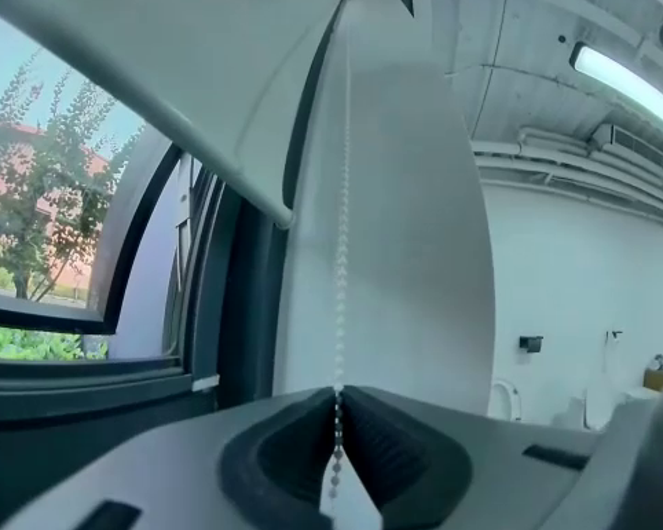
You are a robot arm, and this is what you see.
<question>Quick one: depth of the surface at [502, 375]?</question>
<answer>122.7 centimetres</answer>
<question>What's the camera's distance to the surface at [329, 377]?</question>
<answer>19.7 centimetres</answer>
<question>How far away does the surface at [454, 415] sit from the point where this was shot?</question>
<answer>5.9 centimetres</answer>
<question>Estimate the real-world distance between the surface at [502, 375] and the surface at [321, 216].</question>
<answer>193.2 centimetres</answer>
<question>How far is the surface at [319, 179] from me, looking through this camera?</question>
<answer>26.9 centimetres</answer>
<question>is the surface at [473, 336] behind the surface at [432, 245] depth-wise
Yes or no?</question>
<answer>No</answer>
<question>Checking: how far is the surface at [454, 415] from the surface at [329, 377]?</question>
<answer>15.9 centimetres</answer>
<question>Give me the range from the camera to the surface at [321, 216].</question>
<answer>25.2 centimetres</answer>
